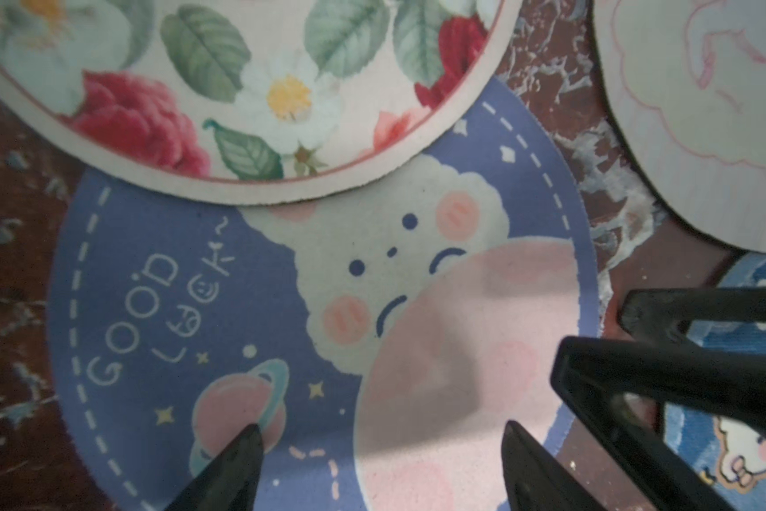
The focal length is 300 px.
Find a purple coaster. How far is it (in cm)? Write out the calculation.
Location: (233, 300)
Opposite edges: (59, 400), (597, 285)
Span in pixels = sqrt((597 - 59)^2 + (400 - 285)^2) = 550 px
Actual span: about 18.1 cm
Depth = focal length * actual span / span in pixels = 300 * 18.1 / 550 = 9.9 cm
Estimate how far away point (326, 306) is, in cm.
9.8
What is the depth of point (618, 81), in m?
0.11
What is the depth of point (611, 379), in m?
0.07
